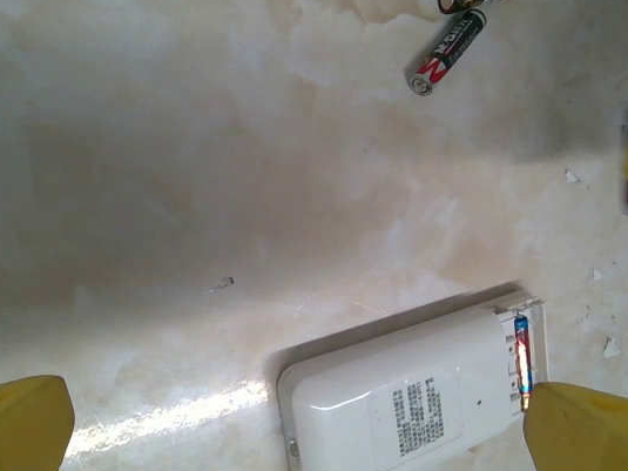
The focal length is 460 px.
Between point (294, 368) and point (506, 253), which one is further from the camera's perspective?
point (506, 253)

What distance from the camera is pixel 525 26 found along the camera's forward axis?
21.2 centimetres

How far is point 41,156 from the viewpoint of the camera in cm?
12.8

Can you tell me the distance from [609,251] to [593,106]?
0.249 feet

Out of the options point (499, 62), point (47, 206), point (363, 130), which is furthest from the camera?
point (499, 62)

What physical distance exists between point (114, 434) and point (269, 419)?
52 millimetres

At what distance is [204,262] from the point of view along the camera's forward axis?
0.151 m

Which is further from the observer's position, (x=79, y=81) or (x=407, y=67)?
(x=407, y=67)

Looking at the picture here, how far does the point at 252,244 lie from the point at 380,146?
0.064 meters

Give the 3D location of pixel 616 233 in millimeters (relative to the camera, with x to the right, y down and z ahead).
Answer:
(161, -1, 250)

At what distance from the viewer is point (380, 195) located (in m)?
0.181

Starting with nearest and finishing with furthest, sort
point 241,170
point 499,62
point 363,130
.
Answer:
point 241,170, point 363,130, point 499,62

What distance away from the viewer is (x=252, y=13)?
15.4cm

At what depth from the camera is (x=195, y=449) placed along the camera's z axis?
0.499 ft

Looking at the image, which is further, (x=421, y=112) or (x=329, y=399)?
(x=421, y=112)

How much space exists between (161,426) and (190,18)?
0.132 meters

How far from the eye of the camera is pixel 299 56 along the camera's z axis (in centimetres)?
16.3

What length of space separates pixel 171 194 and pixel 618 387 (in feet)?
0.843

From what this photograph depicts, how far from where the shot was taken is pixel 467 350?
0.181 meters

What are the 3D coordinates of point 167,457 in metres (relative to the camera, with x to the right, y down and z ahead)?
(-0.048, 0.072, 0.148)

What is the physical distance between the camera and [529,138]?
0.216 m

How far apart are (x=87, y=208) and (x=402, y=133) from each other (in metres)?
0.118

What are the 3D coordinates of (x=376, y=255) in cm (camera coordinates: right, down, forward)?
(2.4, 0.8, 18.1)
